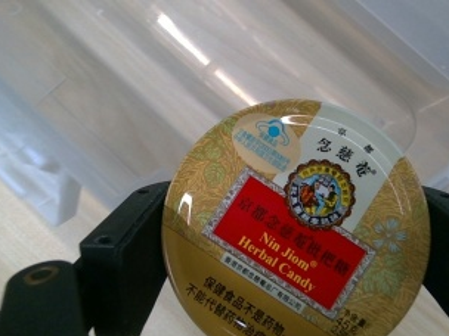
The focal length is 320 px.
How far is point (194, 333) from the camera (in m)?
0.205
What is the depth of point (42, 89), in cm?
22.4
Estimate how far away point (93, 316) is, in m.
0.068
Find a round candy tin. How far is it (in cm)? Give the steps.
Location: (297, 239)
Endpoints: (163, 226), (429, 226)
Apparent size = 429 - 163 = 266 px
Actual size ~ 6.7 cm
Distance = focal length * actual size / apparent size = 320 * 6.7 / 266 = 8.1 cm
